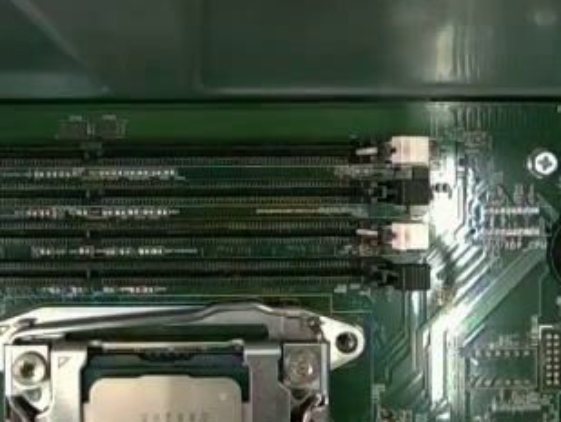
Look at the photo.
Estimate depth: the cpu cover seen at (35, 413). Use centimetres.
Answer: ~18.1 centimetres.
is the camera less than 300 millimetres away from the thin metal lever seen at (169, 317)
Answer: Yep.
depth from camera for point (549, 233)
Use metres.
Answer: ~0.198 metres.
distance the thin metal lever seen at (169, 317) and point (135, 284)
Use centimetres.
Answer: ~1.2 centimetres.
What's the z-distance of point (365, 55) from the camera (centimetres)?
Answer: ~13.6 centimetres.
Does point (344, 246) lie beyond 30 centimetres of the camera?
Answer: Nope.
